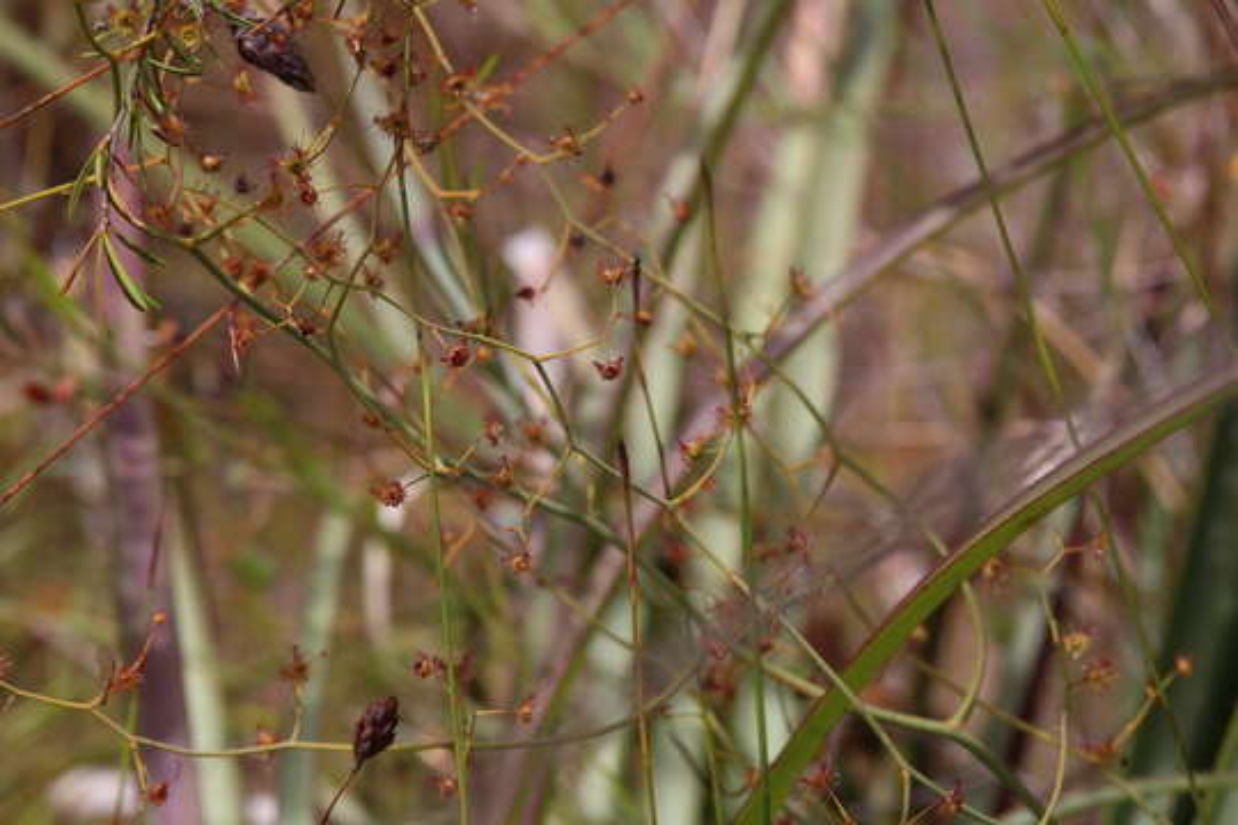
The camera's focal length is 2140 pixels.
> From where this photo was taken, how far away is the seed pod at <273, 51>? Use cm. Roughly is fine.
~29 cm.
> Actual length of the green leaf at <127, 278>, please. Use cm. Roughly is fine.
~1 cm.
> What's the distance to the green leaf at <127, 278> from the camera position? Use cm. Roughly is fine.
~28 cm.
